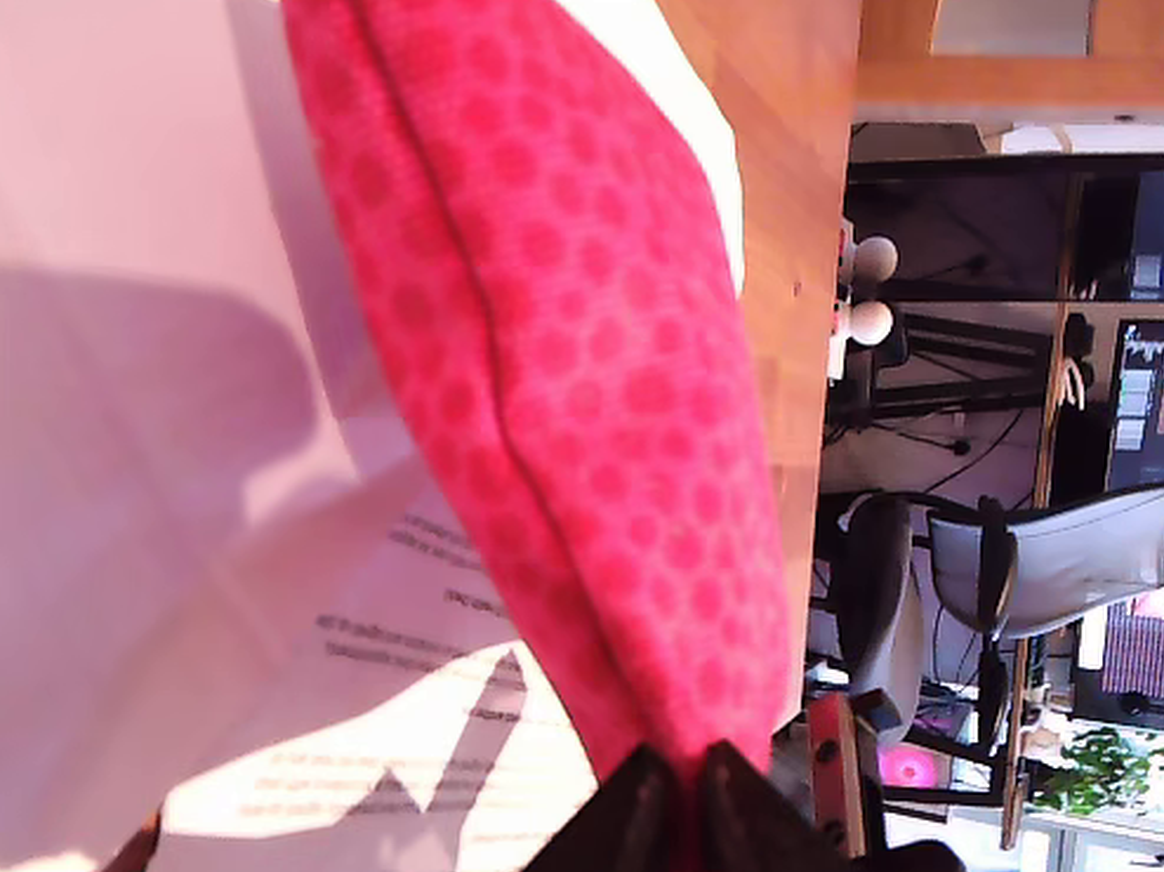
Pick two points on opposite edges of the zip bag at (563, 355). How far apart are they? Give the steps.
Actual size ≈ 4.6 cm
Endpoints: (399, 405), (735, 303)
Size in the image = sqrt((735 - 399)^2 + (405 - 303)^2) = 351 px
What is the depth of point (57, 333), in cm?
14.5
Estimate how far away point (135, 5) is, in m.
0.151
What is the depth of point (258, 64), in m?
0.173
